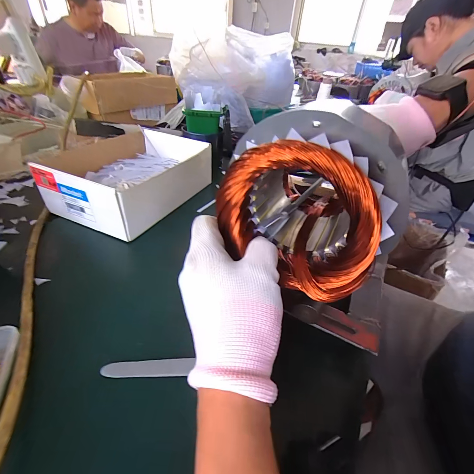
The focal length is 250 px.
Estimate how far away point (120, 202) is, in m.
0.400
